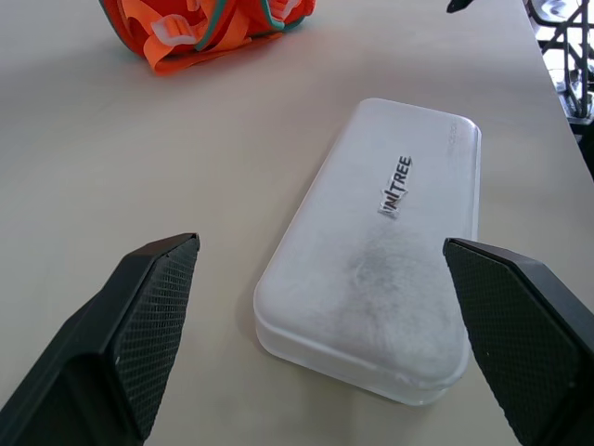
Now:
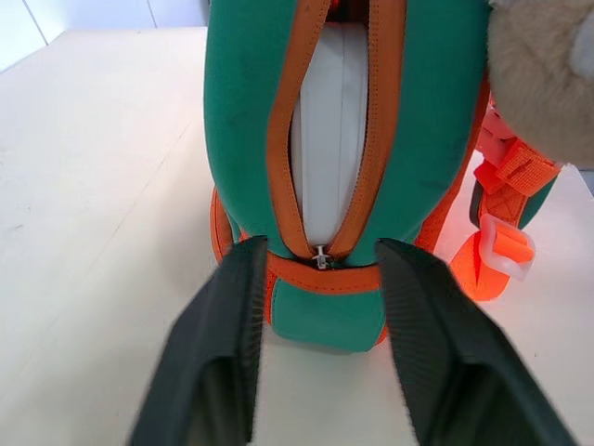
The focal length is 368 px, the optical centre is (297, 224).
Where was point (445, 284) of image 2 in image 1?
on the gripper
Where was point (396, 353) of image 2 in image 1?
on the gripper
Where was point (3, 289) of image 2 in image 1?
out of view
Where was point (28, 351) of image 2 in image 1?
out of view
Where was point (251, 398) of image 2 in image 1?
on the gripper
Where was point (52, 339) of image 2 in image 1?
out of view
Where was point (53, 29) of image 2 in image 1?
out of view
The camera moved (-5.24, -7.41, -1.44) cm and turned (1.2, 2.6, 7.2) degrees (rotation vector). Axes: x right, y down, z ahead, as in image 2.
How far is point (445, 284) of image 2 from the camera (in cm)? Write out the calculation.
Match in image 1: it moves with the camera, so can't triangulate
Estimated depth ≈ 7.2 cm
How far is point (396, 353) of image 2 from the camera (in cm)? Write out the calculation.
Match in image 1: it moves with the camera, so can't triangulate
Estimated depth ≈ 8.9 cm
